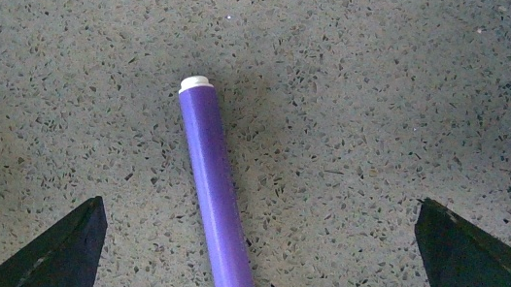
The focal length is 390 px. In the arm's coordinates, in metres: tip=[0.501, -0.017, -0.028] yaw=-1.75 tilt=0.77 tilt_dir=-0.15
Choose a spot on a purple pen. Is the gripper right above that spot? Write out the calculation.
Purple pen: at (219, 215)
Where the gripper would land: (245, 219)
Offset right in the picture ≈ -0.010 m
Offset up in the picture ≈ 0.001 m
Picture right, in the arm's axes = (cos(yaw), sin(yaw)) = (cos(-1.75), sin(-1.75)) = (-0.178, -0.984)
Picture up, in the arm's axes = (-sin(yaw), cos(yaw)) = (0.984, -0.178)
Move = offset right * picture right + offset up * picture up = -0.010 * (-0.178, -0.984) + 0.001 * (0.984, -0.178) = (0.003, 0.010) m
New position = tip + move = (0.501, -0.017) + (0.003, 0.010) = (0.504, -0.007) m
Length of the move = sqrt(0.003^2 + 0.010^2) = 0.010 m
Lined up (within 0.02 m)? 0.010 < 0.02, so yes
